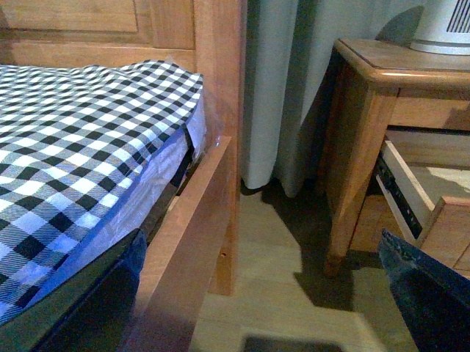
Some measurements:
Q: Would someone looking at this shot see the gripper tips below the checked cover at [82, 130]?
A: yes
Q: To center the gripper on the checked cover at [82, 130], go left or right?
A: left
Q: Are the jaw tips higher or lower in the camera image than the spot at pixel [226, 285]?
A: higher
